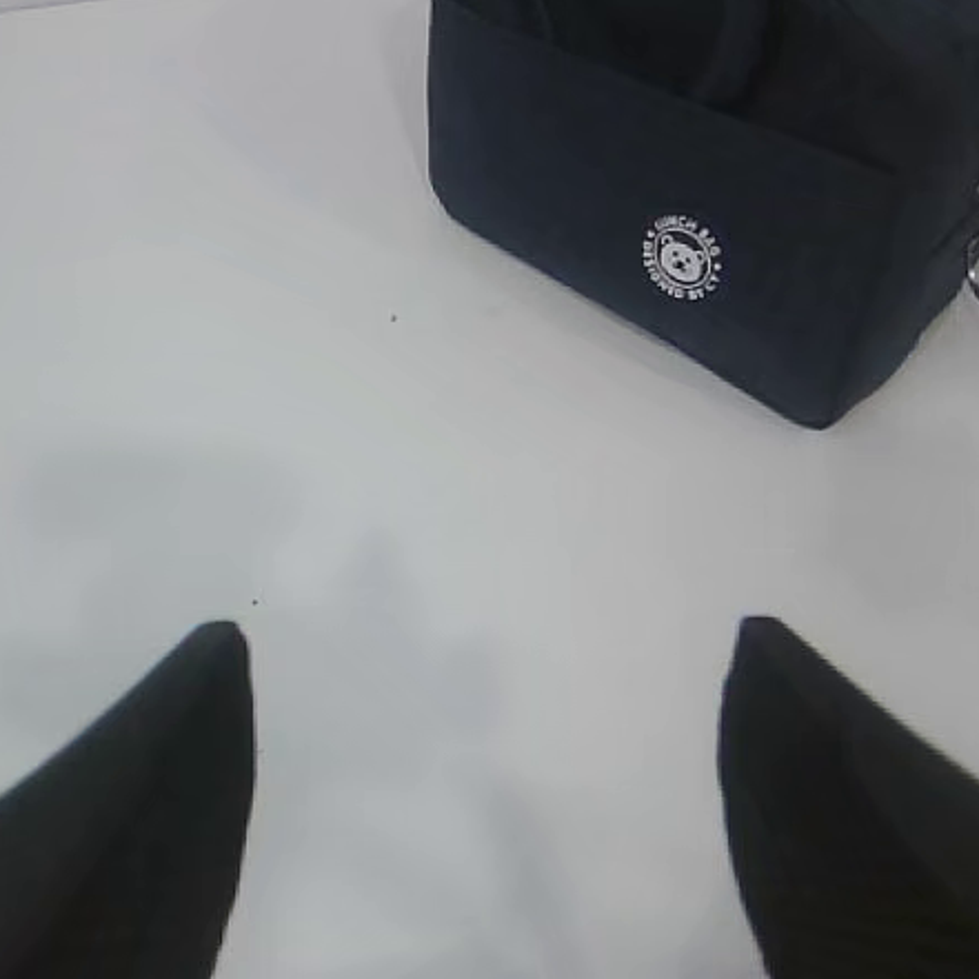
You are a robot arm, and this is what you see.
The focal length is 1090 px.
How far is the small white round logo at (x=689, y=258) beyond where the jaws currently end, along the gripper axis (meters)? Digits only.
0.302
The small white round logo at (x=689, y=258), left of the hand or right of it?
right
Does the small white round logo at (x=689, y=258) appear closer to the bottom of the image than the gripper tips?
no
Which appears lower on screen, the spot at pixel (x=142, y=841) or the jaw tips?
the spot at pixel (x=142, y=841)
